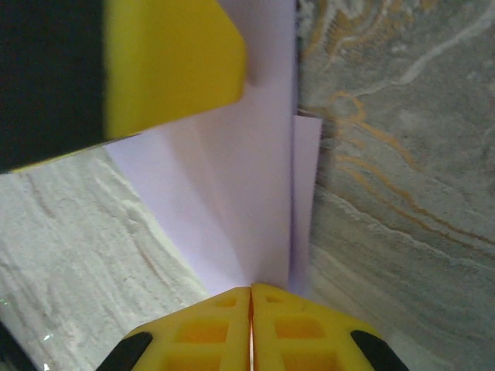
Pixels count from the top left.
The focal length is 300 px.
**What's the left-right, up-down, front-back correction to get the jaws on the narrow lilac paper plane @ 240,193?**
Roughly 0.4 cm left, 3.0 cm up and 1.3 cm forward.

